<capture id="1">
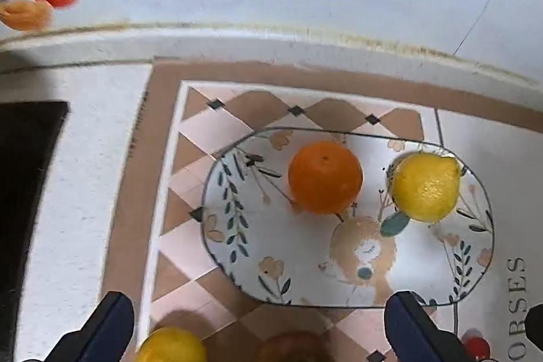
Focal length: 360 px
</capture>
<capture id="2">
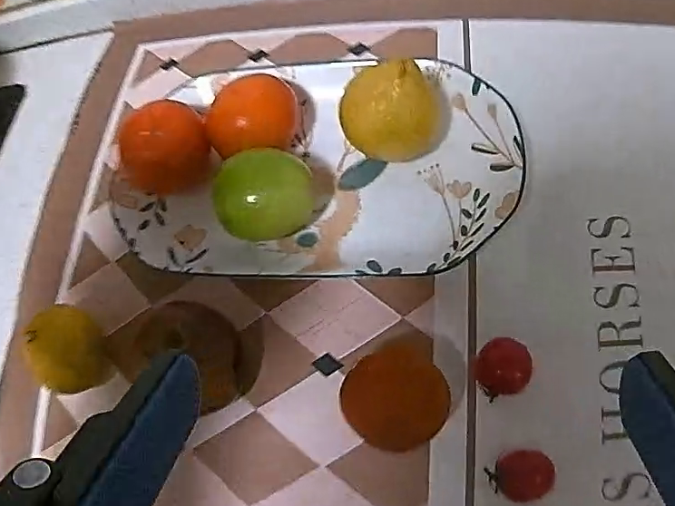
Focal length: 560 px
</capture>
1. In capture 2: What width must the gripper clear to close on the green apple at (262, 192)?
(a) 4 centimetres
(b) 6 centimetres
b
